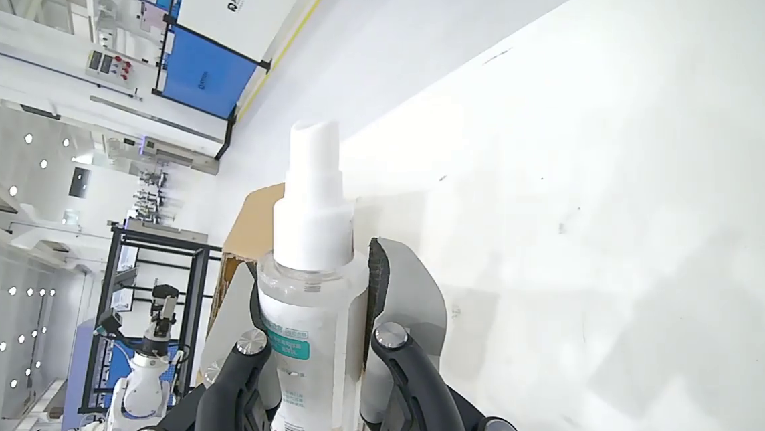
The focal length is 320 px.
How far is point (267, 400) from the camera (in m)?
0.090
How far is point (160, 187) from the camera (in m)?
5.391
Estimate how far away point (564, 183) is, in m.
0.283
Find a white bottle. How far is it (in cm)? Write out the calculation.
Pixel: (313, 278)
Endpoints: (259, 295), (366, 295)
Size in the image = 366 − 259 = 107 px
Real size ≈ 3.3 cm
Distance = focal length × real size / size in the image = 320 × 3.3 / 107 = 9.9 cm
